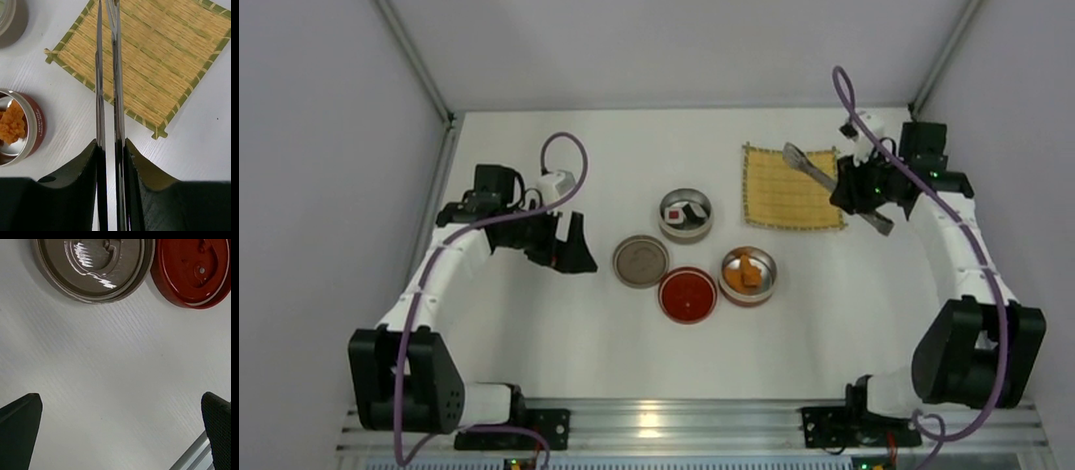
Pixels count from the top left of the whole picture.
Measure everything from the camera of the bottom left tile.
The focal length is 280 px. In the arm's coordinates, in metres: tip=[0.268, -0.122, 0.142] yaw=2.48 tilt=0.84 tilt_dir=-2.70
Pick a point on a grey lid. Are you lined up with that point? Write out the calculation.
Grey lid: pixel (92, 242)
Spot straight below the gripper: (60, 367)
Offset right in the picture: about 0.033 m
Offset up in the picture: about 0.114 m
Picture right, in the arm's axes = (cos(yaw), sin(yaw)) = (cos(2.48), sin(2.48)) = (-0.789, 0.614)
Picture up, in the arm's axes = (-sin(yaw), cos(yaw)) = (-0.614, -0.789)
Move = offset right * picture right + offset up * picture up = 0.033 * (-0.789, 0.614) + 0.114 * (-0.614, -0.789) = (-0.096, -0.070) m
Target = tip + move = (0.268, -0.122) + (-0.096, -0.070) = (0.172, -0.192) m
Length of the move = sqrt((-0.096)^2 + (-0.070)^2) = 0.119 m
Lined up (within 0.02 m)? 0.119 >= 0.02, so no
